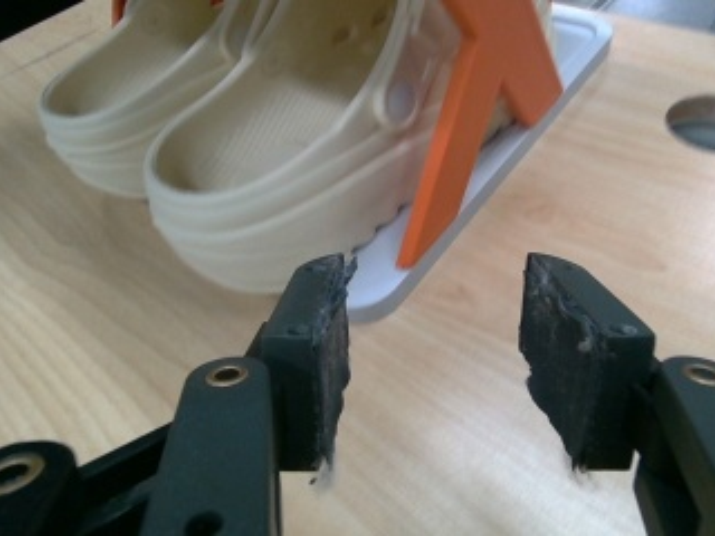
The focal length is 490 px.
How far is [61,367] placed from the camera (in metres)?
0.23

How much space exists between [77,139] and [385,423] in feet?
0.62

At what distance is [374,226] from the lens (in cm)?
21.3

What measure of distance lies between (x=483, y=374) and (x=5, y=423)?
19.9 cm

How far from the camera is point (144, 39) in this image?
0.28 metres

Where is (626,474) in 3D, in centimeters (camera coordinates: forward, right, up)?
(15.1, 8.8, -6.8)

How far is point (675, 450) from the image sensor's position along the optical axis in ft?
0.19

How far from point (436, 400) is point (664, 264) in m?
0.11

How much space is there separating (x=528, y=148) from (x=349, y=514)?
0.19 metres

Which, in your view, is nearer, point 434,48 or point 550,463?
point 550,463

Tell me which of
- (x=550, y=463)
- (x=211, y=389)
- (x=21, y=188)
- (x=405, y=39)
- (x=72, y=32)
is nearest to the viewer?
(x=211, y=389)

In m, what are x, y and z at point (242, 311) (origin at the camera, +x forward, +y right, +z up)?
(0.225, -0.051, -0.020)

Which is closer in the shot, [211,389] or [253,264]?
[211,389]

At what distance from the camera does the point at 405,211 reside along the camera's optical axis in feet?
0.74

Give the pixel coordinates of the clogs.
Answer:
(260, 168)

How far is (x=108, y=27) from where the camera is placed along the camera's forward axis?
452mm

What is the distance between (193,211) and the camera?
17.8 centimetres

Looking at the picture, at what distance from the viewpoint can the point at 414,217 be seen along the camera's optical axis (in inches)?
7.68
